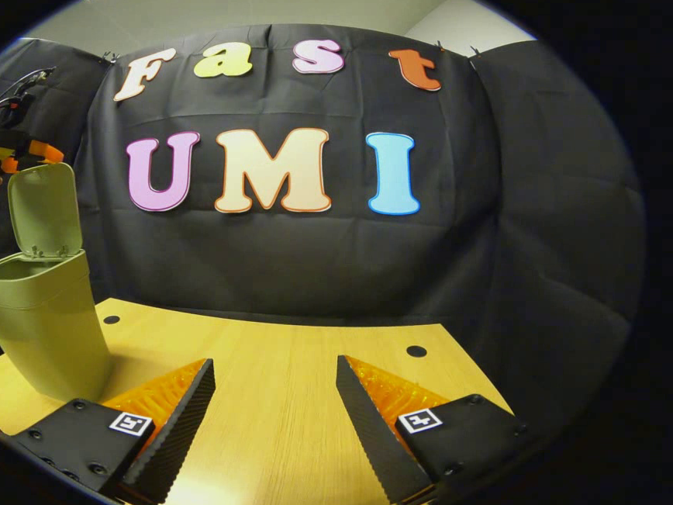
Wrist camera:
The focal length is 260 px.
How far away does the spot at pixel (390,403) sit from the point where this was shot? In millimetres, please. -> 93
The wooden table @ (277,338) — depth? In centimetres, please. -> 58.2
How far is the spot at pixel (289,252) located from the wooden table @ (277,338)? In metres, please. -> 0.310
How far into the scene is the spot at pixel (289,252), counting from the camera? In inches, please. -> 30.6
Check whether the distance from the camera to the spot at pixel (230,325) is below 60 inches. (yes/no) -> yes
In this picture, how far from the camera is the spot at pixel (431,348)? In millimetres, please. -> 597
